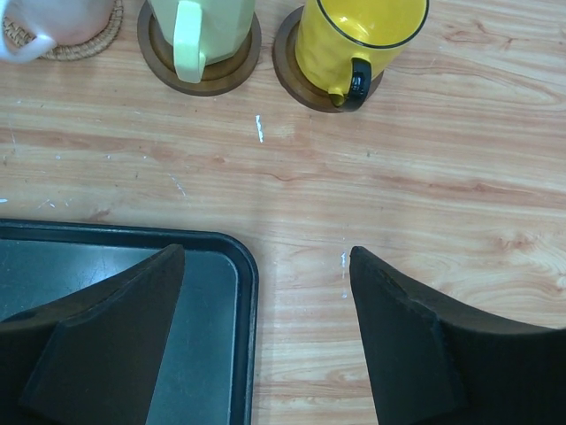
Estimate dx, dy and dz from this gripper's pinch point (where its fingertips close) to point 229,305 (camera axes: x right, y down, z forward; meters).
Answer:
(-0.037, 0.061, 0.142)

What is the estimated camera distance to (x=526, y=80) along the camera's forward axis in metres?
0.376

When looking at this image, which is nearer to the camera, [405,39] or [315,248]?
[405,39]

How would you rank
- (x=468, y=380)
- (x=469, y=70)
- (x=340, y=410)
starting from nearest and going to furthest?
(x=468, y=380) → (x=340, y=410) → (x=469, y=70)

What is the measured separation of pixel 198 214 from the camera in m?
0.297

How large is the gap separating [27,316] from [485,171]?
0.391 m

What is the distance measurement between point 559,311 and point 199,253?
1.193 ft

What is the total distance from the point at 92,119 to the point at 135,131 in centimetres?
3.7

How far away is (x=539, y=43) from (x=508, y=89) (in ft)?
0.244

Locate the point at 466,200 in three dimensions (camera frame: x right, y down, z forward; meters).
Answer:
(0.188, -0.010, 0.345)

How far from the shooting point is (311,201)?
31.7 cm

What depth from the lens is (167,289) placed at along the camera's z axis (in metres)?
0.129

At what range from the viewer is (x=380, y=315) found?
10.5cm

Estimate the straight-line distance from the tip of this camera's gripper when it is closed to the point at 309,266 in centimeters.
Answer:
16.6

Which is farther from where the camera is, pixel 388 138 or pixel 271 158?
pixel 388 138

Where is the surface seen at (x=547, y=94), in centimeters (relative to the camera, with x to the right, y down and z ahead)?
(29.8, -12.9, 37.9)

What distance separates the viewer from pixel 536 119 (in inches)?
14.66

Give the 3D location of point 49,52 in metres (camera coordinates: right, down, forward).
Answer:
(-0.194, -0.133, 0.287)

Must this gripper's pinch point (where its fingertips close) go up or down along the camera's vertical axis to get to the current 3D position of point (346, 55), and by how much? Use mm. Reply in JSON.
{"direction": "up", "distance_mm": 134}

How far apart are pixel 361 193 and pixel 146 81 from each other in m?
0.221

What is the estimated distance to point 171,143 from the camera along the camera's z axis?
11.85 inches

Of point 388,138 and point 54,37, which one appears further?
point 388,138

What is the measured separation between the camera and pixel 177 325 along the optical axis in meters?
0.282

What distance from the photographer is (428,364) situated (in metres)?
0.072

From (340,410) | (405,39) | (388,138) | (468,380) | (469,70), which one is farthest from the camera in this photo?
(469,70)

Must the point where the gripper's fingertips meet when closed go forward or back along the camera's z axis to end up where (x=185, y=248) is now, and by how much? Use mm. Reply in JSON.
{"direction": "forward", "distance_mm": 139}

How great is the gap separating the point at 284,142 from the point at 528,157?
266 mm
